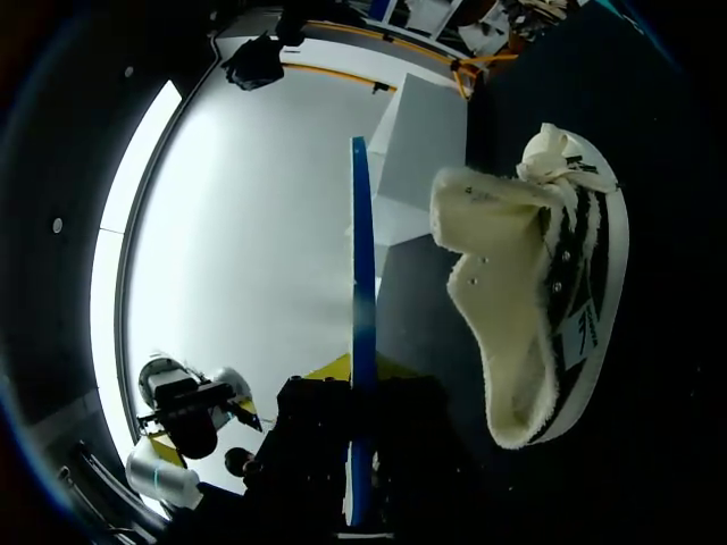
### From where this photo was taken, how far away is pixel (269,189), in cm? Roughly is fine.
146 cm.

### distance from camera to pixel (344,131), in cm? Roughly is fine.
157 cm.

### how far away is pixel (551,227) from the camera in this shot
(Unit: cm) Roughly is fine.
9 cm.

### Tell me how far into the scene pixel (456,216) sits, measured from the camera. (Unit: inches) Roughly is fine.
6 in.

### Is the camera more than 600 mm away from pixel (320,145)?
Yes.

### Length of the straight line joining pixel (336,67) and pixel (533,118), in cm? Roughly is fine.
221 cm.

